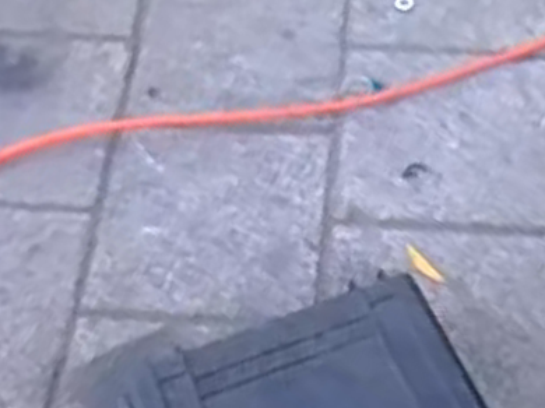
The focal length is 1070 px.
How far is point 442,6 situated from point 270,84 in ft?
0.763

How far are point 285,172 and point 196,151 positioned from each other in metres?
0.105

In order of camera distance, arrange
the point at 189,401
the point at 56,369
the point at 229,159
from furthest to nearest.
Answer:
the point at 229,159, the point at 56,369, the point at 189,401

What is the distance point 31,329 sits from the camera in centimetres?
106.2

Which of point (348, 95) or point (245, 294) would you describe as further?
point (348, 95)

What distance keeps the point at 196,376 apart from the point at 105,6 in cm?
58.9

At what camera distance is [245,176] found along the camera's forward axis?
1.156m

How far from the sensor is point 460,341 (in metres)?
1.032

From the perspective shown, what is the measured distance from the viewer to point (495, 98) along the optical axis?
1.205m

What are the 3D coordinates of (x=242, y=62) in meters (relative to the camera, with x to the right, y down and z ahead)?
(-0.035, -0.166, 1.253)

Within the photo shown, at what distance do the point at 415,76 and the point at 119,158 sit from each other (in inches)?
13.79

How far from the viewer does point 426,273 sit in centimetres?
107.8

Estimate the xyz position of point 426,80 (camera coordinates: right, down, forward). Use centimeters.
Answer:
(17.6, -14.0, 122.3)

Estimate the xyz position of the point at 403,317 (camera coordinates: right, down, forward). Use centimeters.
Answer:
(11.1, 9.7, 90.6)

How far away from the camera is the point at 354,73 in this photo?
123.0 centimetres

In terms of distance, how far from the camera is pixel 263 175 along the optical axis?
1.156 metres

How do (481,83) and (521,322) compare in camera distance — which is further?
(481,83)

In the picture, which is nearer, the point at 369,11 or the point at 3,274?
the point at 3,274

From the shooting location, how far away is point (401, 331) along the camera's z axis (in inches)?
35.34

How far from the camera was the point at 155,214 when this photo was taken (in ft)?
3.727

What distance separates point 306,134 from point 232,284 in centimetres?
20.7

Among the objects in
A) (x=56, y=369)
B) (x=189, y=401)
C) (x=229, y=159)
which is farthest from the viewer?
(x=229, y=159)

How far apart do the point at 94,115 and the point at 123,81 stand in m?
0.056
